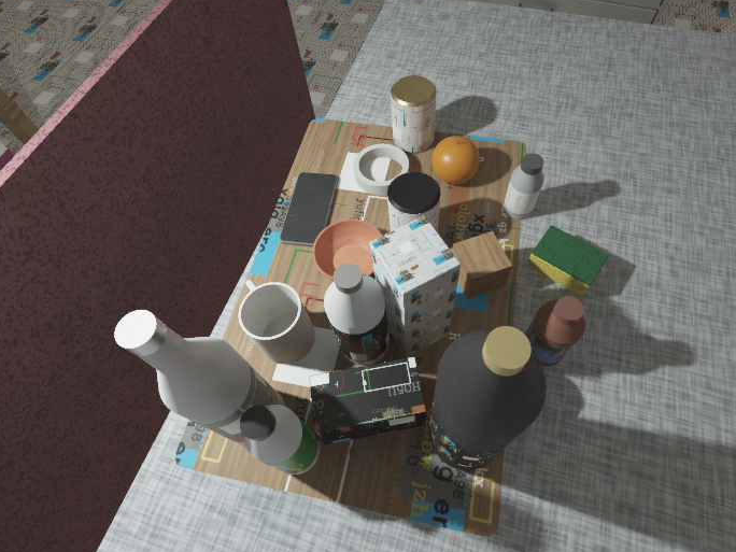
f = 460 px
Input: If I'm looking through this camera, how far away is the surface at x=522, y=410?
Output: Roughly 33.9cm.
Input: In terms of depth, which comes first from the camera: the can at x=413, y=199 or the phone at x=309, y=208?
Output: The can.
Input: The phone at x=309, y=208 from the can at x=413, y=199, distance?
Output: Roughly 20.9cm.
Input: How far is the bottle at x=357, y=314 from where the picture was taken?
Output: Roughly 50.2cm.
Input: Depth estimate for the mug at x=273, y=317, please.
Output: Roughly 66.8cm.
Input: what is distance of the surface at x=521, y=177 to the camera
Output: Roughly 64.7cm.
